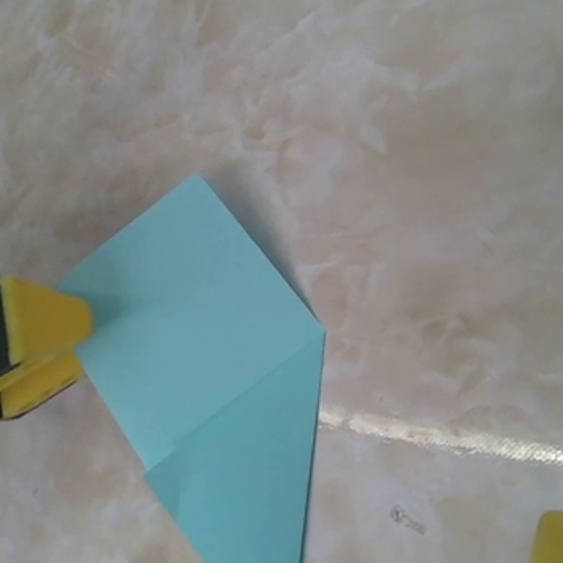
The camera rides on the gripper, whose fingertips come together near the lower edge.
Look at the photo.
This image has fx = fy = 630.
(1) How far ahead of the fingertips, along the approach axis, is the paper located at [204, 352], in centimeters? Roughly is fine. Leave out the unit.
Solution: 17
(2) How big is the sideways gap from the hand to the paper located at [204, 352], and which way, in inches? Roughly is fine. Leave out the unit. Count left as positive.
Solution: 1
